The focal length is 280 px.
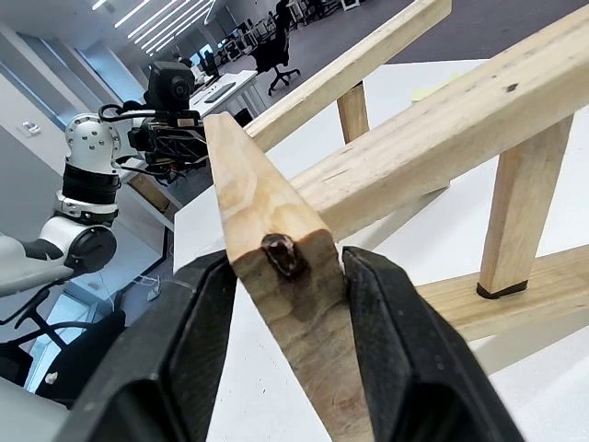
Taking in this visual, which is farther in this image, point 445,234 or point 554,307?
point 445,234

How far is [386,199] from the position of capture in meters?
0.095

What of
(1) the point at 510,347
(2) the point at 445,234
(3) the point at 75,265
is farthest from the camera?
(3) the point at 75,265

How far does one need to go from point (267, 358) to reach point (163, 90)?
32.8cm

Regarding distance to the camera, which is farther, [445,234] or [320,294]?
[445,234]

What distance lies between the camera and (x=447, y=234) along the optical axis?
29.0cm

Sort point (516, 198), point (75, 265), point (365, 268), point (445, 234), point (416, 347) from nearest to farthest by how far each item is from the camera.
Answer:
1. point (416, 347)
2. point (365, 268)
3. point (516, 198)
4. point (445, 234)
5. point (75, 265)

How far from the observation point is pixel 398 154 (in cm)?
9.5

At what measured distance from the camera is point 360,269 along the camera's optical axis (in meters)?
0.081

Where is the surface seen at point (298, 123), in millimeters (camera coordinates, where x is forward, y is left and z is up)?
(245, -6, 100)

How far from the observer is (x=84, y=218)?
1.376 ft

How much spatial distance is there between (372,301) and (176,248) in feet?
1.823

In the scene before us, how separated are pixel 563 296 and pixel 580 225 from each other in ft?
0.369

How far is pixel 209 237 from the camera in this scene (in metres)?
0.533

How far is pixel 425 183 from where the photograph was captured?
3.75 inches

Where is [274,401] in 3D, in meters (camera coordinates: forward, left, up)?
(0.260, 0.016, -0.152)

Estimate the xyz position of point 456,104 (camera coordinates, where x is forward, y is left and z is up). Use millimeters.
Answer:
(97, -57, 46)

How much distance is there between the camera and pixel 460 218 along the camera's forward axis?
0.296 meters

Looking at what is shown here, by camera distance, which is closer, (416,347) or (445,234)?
(416,347)

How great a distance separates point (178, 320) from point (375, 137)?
0.094 m

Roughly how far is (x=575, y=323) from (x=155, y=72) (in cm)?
45.4

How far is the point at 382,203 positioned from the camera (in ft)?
0.314

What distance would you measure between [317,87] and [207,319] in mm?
223
